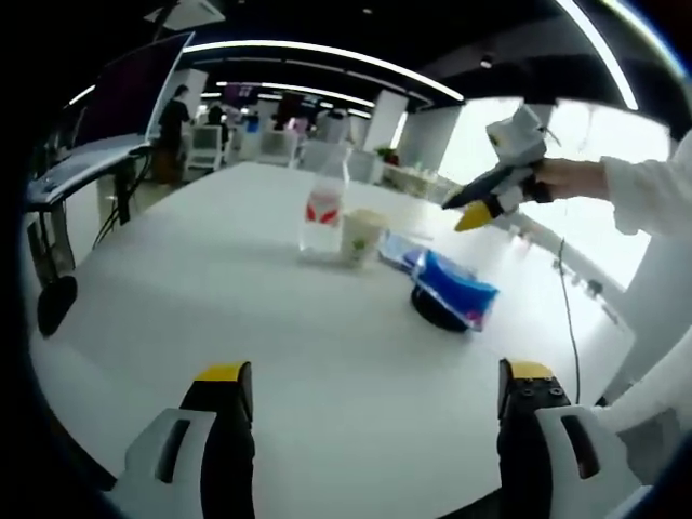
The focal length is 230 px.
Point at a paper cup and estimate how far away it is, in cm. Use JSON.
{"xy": [363, 226], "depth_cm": 32.9}
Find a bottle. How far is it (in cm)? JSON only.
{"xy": [320, 231], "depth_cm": 32.5}
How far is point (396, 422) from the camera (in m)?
0.164
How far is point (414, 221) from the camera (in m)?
0.735
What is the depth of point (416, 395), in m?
0.195
